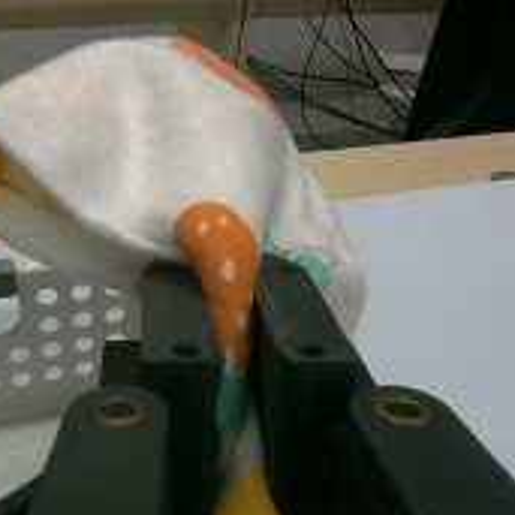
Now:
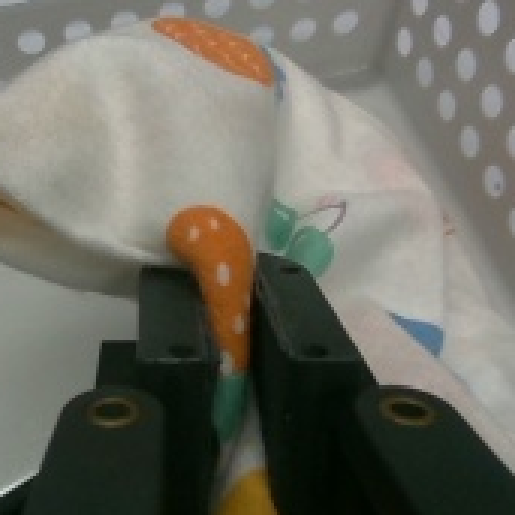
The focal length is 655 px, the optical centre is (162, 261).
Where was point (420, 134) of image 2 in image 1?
hidden
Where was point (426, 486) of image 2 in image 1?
on the gripper
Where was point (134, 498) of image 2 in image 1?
on the gripper
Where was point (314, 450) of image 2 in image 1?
on the gripper
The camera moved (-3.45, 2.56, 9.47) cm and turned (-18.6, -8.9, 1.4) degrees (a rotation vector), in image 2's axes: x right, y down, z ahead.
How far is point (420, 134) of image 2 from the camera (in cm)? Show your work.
In image 1: hidden, so can't triangulate
Estimated depth ≈ 21.0 cm
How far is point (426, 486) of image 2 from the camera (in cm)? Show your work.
In image 1: it moves with the camera, so can't triangulate
Estimated depth ≈ 5.8 cm
